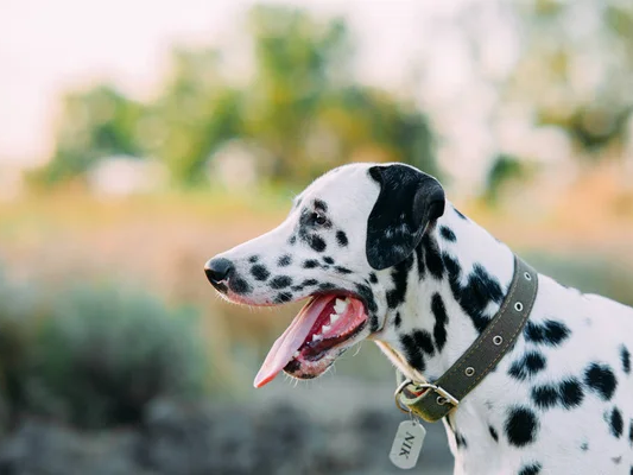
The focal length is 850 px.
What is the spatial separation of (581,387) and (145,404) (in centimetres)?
457

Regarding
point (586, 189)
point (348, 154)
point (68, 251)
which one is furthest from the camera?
point (348, 154)

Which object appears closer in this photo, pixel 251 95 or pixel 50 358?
pixel 50 358

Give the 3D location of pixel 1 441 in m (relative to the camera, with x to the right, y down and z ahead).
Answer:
(-2.13, 1.38, 5.77)

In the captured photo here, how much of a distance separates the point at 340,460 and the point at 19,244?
138 inches

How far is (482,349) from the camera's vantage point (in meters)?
2.58

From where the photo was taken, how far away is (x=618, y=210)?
565 inches

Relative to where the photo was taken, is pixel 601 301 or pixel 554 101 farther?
pixel 554 101

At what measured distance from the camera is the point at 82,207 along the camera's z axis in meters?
10.1

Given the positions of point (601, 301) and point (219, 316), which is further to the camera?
point (219, 316)

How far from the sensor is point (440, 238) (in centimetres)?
267

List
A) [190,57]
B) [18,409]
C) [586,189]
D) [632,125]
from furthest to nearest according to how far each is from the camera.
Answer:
[190,57], [632,125], [586,189], [18,409]

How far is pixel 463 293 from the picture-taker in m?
2.64

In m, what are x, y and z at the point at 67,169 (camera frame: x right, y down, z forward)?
(-12.70, -3.48, 43.47)

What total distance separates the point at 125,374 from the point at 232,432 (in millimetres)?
1113

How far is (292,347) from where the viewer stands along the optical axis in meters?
2.75

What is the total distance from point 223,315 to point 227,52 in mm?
30564

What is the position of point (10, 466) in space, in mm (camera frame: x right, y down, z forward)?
(-1903, 1420, 5310)

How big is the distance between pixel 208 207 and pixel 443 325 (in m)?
11.7

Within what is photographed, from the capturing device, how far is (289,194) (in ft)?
12.1

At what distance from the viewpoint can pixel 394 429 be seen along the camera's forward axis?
6.48 meters

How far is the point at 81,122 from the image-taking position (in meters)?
47.6

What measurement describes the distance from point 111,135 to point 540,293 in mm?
47585
